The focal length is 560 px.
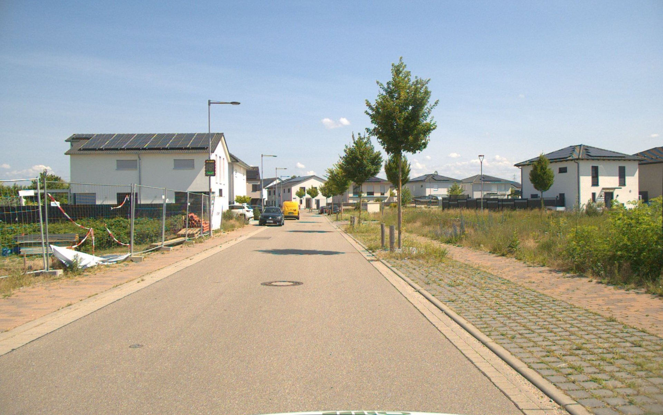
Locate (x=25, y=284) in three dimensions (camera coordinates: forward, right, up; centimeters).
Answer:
(1026, -573, -140)

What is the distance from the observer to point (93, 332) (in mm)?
6766

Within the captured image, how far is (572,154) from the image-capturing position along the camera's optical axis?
66.8 metres

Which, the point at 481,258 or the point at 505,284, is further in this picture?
the point at 481,258

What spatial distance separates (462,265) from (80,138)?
4226cm

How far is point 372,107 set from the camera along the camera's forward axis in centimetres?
1884

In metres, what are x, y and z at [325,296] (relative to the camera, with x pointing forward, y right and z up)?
(9.60, -0.19, -1.52)

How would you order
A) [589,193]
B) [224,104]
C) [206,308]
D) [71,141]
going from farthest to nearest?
[589,193]
[71,141]
[224,104]
[206,308]

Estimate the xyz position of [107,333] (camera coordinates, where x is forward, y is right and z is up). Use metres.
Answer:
(6.72, -2.77, -1.49)

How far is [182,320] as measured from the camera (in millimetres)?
7464

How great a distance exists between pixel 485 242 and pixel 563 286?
8.70m

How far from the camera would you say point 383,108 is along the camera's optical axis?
18.1m

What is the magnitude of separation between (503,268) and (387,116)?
281 inches

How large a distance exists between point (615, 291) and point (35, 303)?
9208mm

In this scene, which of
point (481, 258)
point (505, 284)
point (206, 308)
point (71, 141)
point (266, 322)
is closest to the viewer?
point (266, 322)

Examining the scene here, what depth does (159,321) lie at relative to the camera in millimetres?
7330

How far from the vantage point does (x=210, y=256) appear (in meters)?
17.0

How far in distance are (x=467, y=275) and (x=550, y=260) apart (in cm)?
228

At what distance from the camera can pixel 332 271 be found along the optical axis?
13.1 m

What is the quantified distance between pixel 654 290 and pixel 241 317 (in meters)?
6.46

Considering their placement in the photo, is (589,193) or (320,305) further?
(589,193)

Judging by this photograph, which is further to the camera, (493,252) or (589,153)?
(589,153)

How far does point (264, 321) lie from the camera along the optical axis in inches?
294
